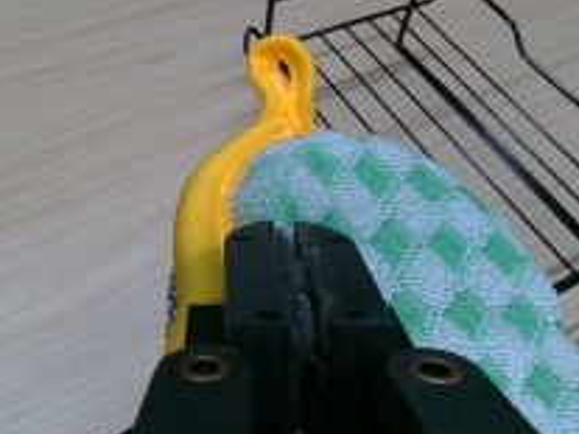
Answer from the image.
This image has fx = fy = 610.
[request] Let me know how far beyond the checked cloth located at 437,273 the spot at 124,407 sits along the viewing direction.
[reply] About 4.8in further away.
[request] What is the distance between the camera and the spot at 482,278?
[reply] Depth: 5.5in.
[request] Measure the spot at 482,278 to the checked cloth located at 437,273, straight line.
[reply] It comes to 0.4in.
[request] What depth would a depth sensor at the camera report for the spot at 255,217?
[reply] It's roughly 5.2in from the lens.
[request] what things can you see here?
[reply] there's a checked fabric item with a yellow edge and loop, a black wire rack, and dark gripper jaws over a pale wood-look surface.
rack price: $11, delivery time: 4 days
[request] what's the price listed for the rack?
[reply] the rack is listed at $11.
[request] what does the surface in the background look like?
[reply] it's pale with a streaky, wood-grain look.
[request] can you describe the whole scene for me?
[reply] a dark two-jaw gripper is reaching over a soft-looking fabric item with a yellow side and a loop at the top. a black wire rack sits behind it. everything is on a light surface.
